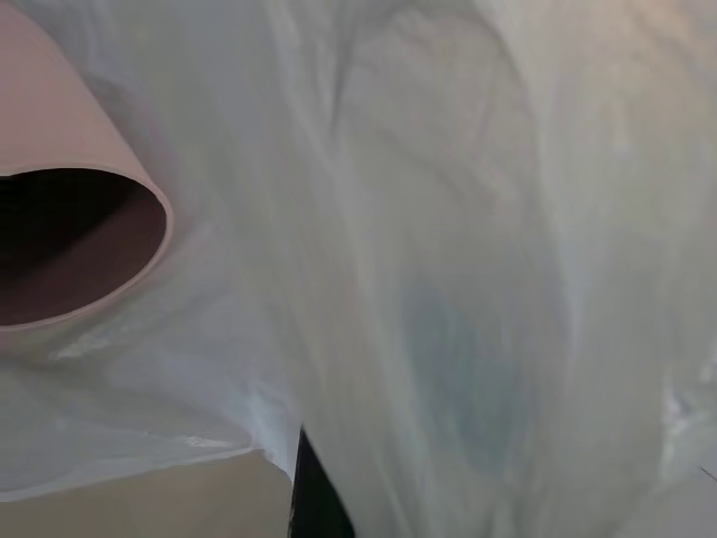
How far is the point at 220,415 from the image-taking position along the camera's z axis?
18.2 cm

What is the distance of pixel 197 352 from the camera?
19.1 centimetres

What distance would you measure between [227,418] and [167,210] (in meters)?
0.09

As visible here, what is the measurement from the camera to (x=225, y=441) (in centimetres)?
17.8

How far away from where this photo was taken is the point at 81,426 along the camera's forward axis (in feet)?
0.56

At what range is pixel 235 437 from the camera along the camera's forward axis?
0.588ft

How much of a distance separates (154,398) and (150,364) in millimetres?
14

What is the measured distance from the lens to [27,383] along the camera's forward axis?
0.560ft

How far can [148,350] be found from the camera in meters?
0.19

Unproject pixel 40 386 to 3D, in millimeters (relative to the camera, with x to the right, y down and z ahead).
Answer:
(-122, 46, 172)

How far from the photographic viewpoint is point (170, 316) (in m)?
0.20

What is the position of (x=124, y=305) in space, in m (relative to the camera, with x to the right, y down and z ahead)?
(-0.100, 0.016, 0.192)

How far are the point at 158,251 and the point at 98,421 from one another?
0.07m

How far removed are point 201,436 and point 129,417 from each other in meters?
0.03

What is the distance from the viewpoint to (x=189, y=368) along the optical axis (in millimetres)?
187

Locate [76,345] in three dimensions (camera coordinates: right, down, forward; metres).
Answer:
(-0.114, 0.032, 0.181)
